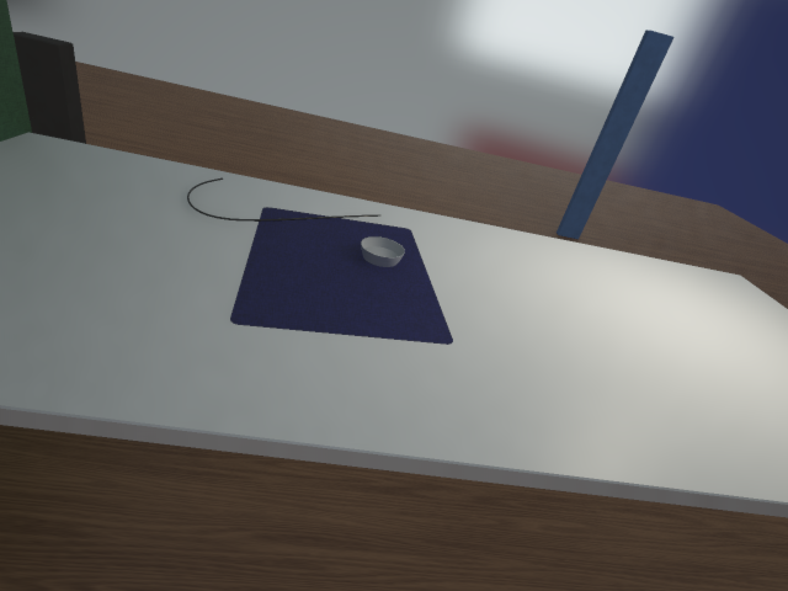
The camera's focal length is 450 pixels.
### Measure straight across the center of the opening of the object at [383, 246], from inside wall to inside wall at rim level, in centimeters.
8.7 centimetres

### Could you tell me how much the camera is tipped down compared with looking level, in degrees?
31 deg

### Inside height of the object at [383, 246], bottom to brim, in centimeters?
1.9 centimetres

